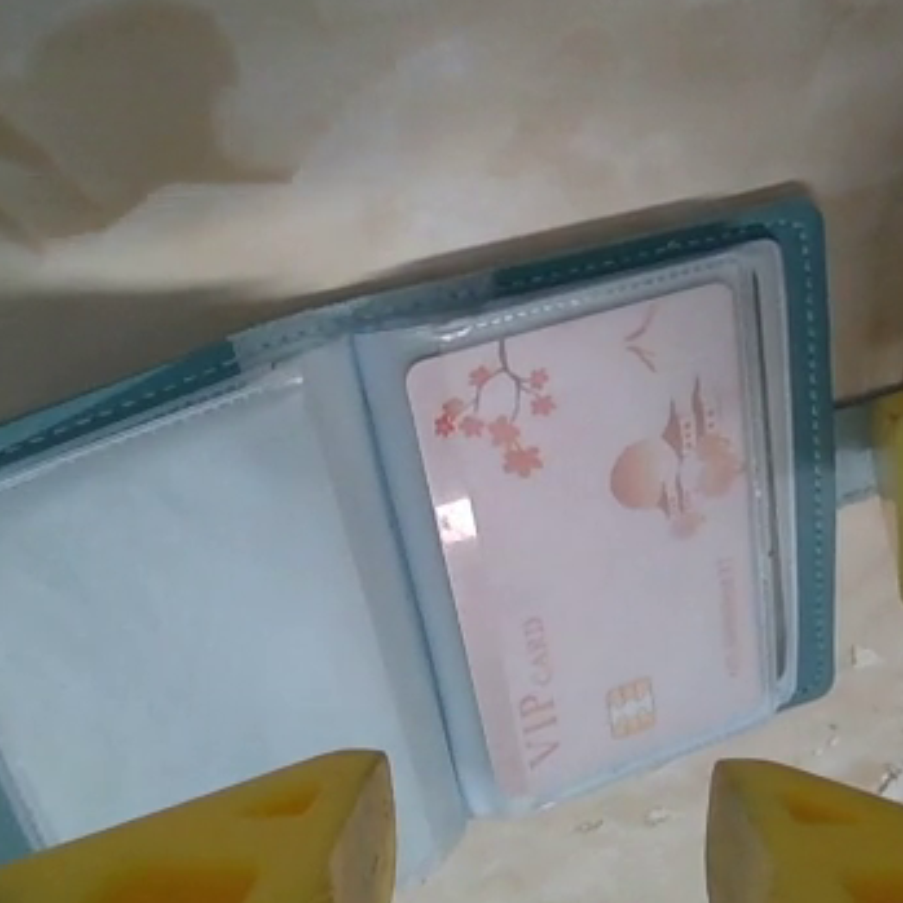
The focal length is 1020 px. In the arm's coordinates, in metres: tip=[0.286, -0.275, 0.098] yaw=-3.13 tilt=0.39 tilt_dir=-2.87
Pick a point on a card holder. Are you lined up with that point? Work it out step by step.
Card holder: at (490, 529)
Going straight down, the gripper lands at: (378, 503)
Error right in the image ≈ 0.017 m
Error up in the image ≈ -0.006 m
Image right, in the arm's axes = (cos(yaw), sin(yaw)) = (cos(-3.13), sin(-3.13)) = (-1.000, -0.012)
Image up, in the arm's axes = (-sin(yaw), cos(yaw)) = (0.012, -1.000)
Move = error right × image right + error up × image up = 0.017 × (-1.000, -0.012) + (-0.006) × (0.012, -1.000) = (-0.017, 0.006) m
New position = tip + move = (0.286, -0.275) + (-0.017, 0.006) = (0.269, -0.269) m
Length of the move = √((-0.017)² + 0.006²) = 0.018 m
Lined up (within 0.02 m)? 0.018 < 0.02, so yes
